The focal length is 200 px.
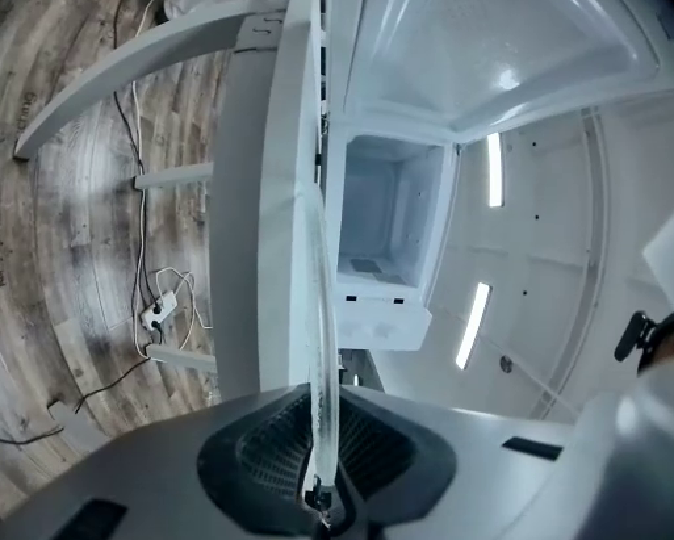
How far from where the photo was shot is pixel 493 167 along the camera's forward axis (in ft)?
7.127

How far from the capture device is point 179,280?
34.31 inches

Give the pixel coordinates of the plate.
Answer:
(317,327)

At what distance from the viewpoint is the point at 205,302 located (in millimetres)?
1108

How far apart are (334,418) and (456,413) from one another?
0.196ft

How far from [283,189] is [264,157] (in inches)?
1.01

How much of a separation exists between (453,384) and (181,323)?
418.0cm

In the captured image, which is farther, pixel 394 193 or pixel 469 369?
pixel 469 369

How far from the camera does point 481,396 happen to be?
252.9cm

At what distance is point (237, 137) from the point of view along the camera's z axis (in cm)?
12.4

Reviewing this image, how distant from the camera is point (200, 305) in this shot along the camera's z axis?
1050 millimetres

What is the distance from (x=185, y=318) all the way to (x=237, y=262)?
1129mm

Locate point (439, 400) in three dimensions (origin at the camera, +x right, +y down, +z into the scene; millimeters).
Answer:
(1964, 2387, 3074)

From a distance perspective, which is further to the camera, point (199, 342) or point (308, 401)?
point (199, 342)

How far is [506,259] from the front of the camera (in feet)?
8.993

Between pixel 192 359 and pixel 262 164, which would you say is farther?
pixel 192 359

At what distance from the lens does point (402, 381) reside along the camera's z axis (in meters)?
3.638

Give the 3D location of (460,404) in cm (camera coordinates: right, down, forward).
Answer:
(226.6, 234.5, 282.1)
